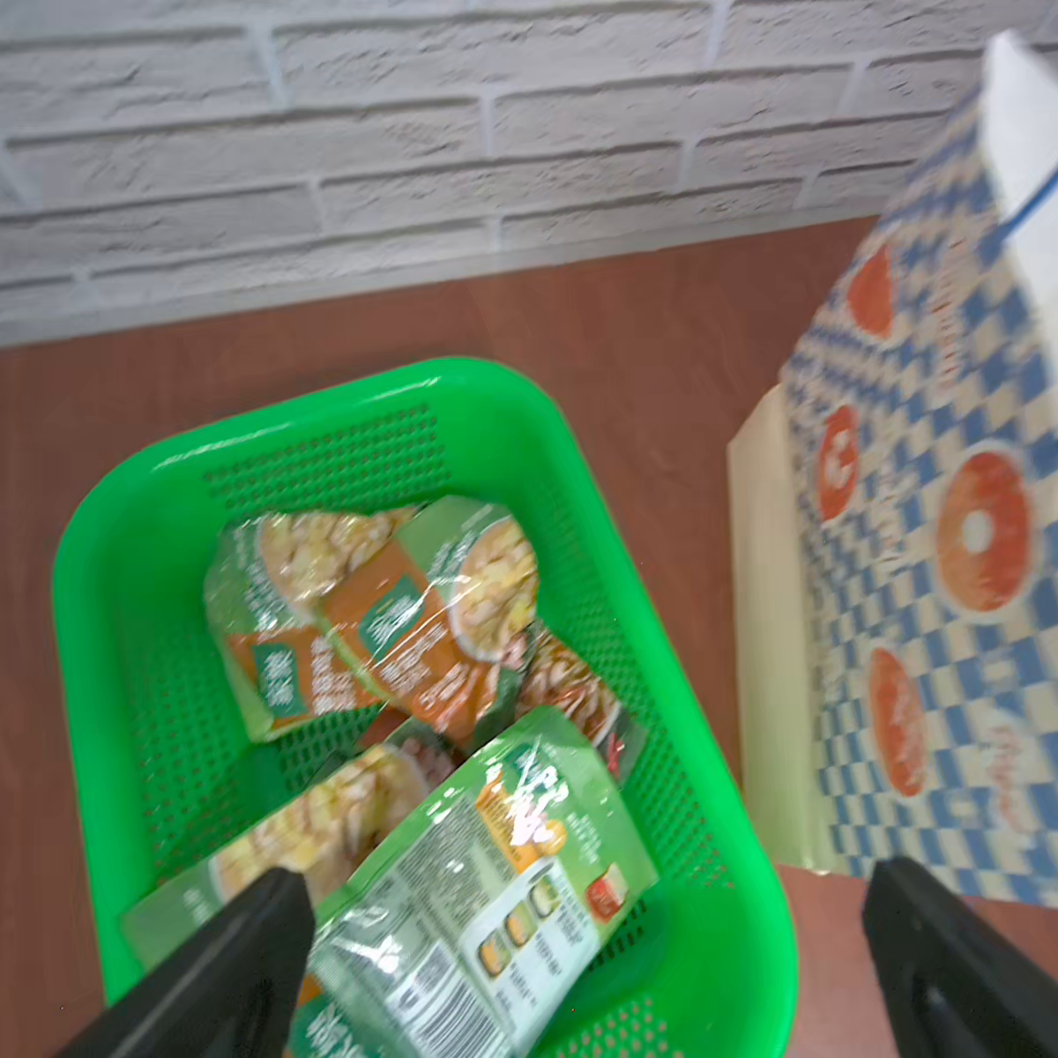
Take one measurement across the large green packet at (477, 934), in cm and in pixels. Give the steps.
Actual size ≈ 11.9 cm
Edge pixels: (384, 840), (554, 1011)
Size in the image = √((554 - 384)² + (1011 - 840)²) = 241 px
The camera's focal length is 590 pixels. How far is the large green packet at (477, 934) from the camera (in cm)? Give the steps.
Depth = focal length · actual size / size in the image = 590 · 11.9 / 241 = 29.1 cm
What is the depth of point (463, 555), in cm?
36.4
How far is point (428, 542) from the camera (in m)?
0.361
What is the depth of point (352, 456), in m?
0.357
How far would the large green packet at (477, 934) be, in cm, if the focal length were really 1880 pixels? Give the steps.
Depth = focal length · actual size / size in the image = 1880 · 11.9 / 241 = 92.8 cm
